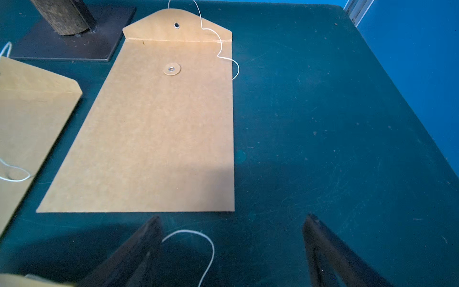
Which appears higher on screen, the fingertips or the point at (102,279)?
The fingertips are higher in the photo.

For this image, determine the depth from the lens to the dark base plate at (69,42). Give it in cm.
Approximately 24.8cm.

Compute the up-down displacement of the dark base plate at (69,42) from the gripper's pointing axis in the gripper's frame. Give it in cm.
Moving 9.5cm up aligns it.

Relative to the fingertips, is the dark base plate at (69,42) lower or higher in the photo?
The dark base plate at (69,42) is higher in the photo.

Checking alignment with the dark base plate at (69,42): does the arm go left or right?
That's left.

